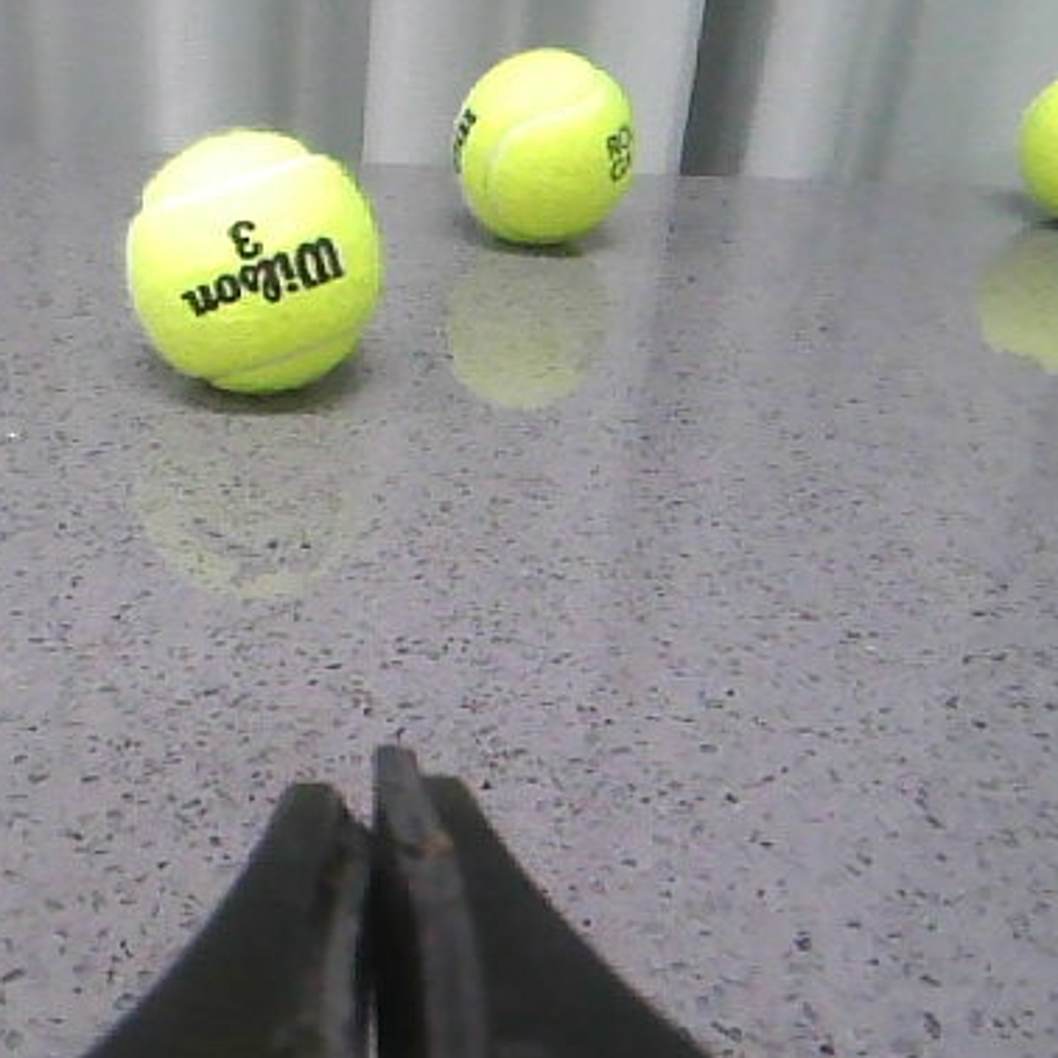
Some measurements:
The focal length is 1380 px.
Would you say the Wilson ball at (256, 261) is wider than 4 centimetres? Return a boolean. True
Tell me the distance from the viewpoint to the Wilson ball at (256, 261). Approx. 0.339 metres.
